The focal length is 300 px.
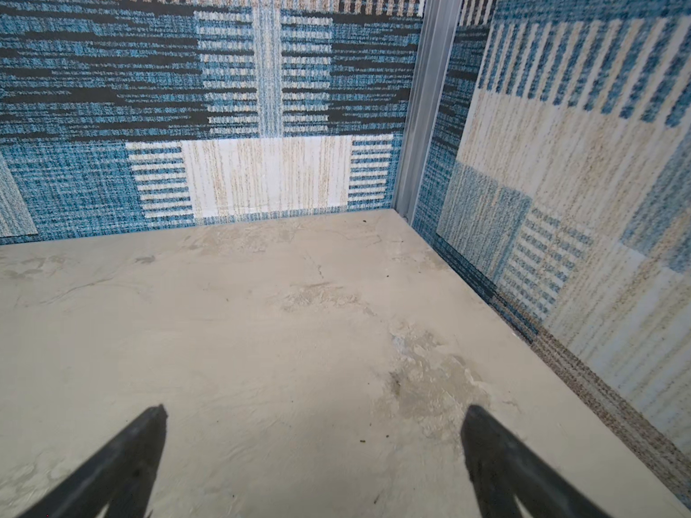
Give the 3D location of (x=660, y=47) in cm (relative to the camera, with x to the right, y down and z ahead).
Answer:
(22.1, -14.1, 23.9)

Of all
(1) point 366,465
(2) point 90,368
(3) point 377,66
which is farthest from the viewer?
(3) point 377,66

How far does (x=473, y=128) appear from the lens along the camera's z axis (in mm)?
407

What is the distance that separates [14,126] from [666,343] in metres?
0.679

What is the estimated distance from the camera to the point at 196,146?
40.6cm

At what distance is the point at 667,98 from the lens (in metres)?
0.239

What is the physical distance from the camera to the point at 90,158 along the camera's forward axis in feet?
1.202

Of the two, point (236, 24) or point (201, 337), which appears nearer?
point (201, 337)

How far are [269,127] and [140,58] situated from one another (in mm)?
171

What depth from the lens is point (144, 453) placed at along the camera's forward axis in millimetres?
79

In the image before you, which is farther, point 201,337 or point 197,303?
point 197,303

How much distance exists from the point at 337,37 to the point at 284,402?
421 mm

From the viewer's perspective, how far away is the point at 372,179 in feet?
1.729

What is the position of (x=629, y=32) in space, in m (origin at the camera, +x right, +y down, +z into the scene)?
(0.213, -0.161, 0.252)

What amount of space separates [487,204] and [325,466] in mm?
334

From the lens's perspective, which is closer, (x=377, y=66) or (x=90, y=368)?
(x=90, y=368)

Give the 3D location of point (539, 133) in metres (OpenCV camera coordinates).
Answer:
(0.193, -0.120, 0.328)

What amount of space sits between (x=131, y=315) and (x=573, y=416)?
392 millimetres

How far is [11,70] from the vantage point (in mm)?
300

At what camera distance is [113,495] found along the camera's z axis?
0.067 m

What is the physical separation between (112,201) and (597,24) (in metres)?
0.565

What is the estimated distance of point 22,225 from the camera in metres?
0.373

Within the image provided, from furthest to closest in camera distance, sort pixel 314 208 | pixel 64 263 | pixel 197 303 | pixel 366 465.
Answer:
1. pixel 314 208
2. pixel 64 263
3. pixel 197 303
4. pixel 366 465
